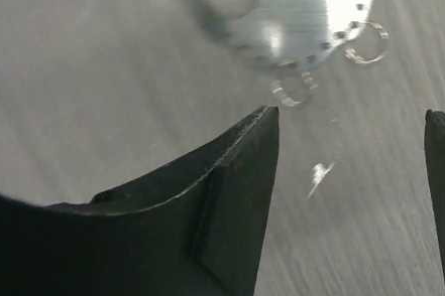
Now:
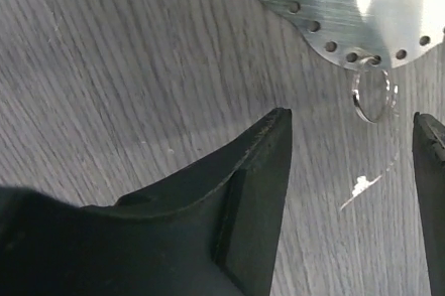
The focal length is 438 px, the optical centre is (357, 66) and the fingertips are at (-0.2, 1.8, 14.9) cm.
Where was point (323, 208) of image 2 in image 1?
[294, 197]
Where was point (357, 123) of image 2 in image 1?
[298, 118]
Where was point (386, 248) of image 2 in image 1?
[364, 237]
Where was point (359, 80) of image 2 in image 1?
[287, 83]
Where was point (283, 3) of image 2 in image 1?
[220, 36]
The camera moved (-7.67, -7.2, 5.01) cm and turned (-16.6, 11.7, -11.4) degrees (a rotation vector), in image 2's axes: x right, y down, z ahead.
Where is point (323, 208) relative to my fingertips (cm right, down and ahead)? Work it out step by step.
Same point in image 1: (294, 197)
Lens distortion: small
Corrected for the turn = (294, 197) rotated by (16.6, -11.7, 11.4) degrees = (190, 46)
Disparity in y = 46 - 208 = -162 px
Pixels from centre = 46 - 66 = -20 px
Depth = (focal length * move down - pixels from centre * move ahead) / disparity = (438 * (-7.2) - (-20) * 5.01) / (-162) = (-3153.6 - (-100.2)) / (-162) = -3053.4 / (-162) = 18.8 cm
Right of the camera = (x - centre x) * depth / focal length = (323 - 357) * 18.8 / 438 = -1.5 cm
Down from the camera = (y - centre y) * depth / focal length = (208 - 66) * 18.8 / 438 = 6.1 cm
Offset = (right, down, depth) - fingertips = (-1.5, 6.1, 18.8) - (-0.2, 1.8, 14.9) = (-1.3, 4.3, 3.9) cm
Is that point where the fingertips would close? no
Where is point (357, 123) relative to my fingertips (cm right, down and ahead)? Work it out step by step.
Same point in image 1: (298, 118)
Lens distortion: small
Corrected for the turn = (298, 118) rotated by (16.6, -11.7, 11.4) degrees = (205, -33)
Disparity in y = -33 - 123 = -156 px
Pixels from centre = -33 - 66 = -99 px
Depth = (focal length * move down - pixels from centre * move ahead) / disparity = (438 * (-7.2) - (-99) * 5.01) / (-156) = (-3153.6 - (-495.99)) / (-156) = -2657.61 / (-156) = 17.0 cm
Right of the camera = (x - centre x) * depth / focal length = (357 - 357) * 17.0 / 438 = 0.0 cm
Down from the camera = (y - centre y) * depth / focal length = (123 - 66) * 17.0 / 438 = 2.2 cm
Offset = (right, down, depth) - fingertips = (0.0, 2.2, 17.0) - (-0.2, 1.8, 14.9) = (0.2, 0.4, 2.1) cm
Is that point where the fingertips would close? no
